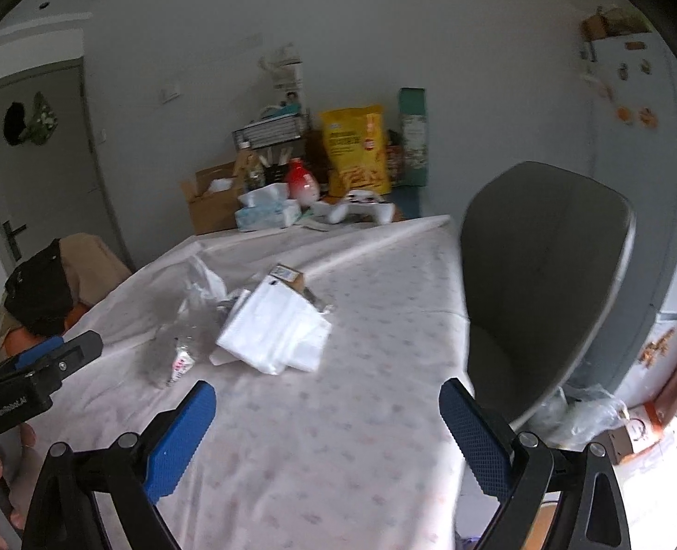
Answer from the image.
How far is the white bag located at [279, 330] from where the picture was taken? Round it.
Estimated at 28 cm.

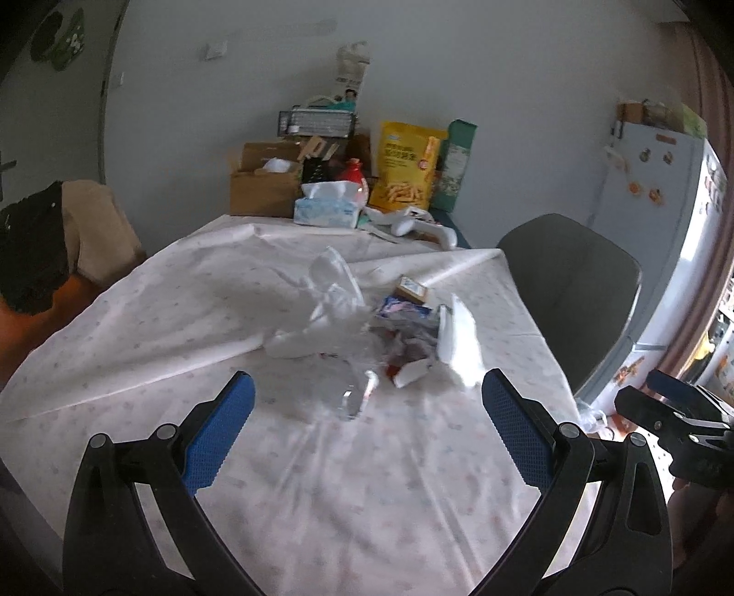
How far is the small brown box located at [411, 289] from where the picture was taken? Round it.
Estimated at 38 cm.

